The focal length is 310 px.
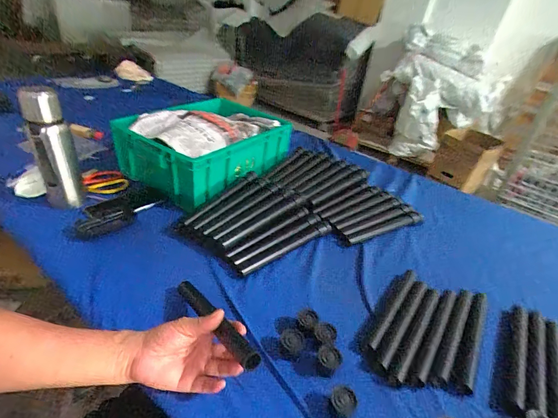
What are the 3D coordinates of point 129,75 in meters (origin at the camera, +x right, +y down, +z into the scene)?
(-0.701, -0.627, 1.436)

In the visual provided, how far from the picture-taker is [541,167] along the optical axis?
2.02m

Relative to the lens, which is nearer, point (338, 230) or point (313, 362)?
point (313, 362)

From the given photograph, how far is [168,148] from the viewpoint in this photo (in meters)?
0.65

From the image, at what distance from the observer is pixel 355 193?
0.84 meters

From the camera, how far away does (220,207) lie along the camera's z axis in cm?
65.9

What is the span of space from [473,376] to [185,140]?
2.217ft

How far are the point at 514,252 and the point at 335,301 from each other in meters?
0.54

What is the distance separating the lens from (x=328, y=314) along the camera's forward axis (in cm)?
49.4

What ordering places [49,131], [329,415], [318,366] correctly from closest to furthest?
1. [329,415]
2. [318,366]
3. [49,131]

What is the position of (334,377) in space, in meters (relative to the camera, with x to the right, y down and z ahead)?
(0.077, 0.233, 0.424)

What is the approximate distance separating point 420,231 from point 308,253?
310 mm

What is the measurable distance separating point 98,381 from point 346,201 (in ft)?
2.09

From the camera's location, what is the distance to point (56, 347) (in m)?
0.37

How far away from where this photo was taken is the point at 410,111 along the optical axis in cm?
245.2

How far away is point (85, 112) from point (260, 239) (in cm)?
97.9

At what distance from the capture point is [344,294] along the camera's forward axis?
0.55 meters

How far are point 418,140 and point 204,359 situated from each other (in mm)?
2493

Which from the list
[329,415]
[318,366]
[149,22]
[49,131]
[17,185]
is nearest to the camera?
[329,415]

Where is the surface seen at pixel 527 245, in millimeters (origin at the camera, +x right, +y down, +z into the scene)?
(631, 94, 781)

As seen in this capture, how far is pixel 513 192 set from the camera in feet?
7.00

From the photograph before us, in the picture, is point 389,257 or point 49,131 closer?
point 49,131

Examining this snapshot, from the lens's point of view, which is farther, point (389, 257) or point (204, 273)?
point (389, 257)
